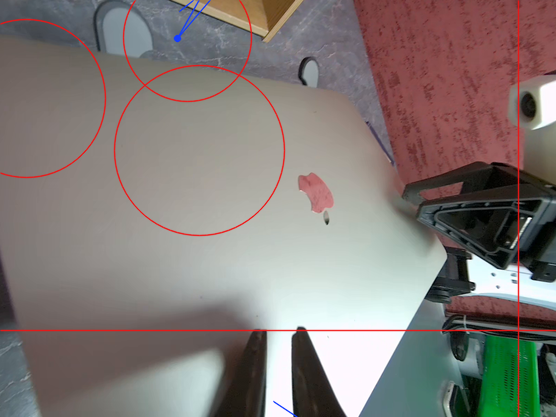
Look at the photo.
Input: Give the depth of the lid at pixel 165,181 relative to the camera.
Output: 108mm
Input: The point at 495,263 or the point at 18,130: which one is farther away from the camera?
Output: The point at 495,263
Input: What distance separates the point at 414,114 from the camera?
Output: 680mm
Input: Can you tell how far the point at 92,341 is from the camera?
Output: 76mm
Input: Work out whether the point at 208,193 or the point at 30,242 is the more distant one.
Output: The point at 208,193
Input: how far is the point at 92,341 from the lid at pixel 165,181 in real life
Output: 62mm
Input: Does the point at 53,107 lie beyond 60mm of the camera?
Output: Yes
